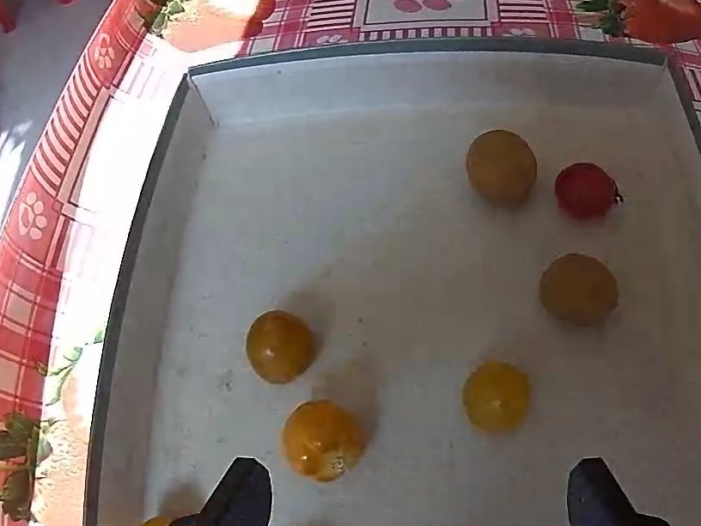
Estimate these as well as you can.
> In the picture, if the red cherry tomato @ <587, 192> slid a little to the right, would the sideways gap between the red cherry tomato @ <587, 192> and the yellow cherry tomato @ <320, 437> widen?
Yes.
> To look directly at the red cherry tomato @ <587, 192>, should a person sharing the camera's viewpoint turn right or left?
Right.
